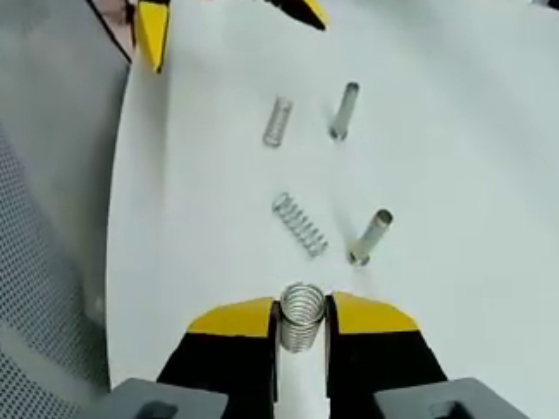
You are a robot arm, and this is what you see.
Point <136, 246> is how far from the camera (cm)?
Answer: 24.5
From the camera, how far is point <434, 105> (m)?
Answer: 0.369
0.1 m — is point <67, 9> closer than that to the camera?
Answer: no
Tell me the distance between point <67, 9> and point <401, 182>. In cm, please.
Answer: 34.7
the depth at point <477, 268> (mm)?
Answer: 259
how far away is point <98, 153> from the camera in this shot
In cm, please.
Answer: 29.6
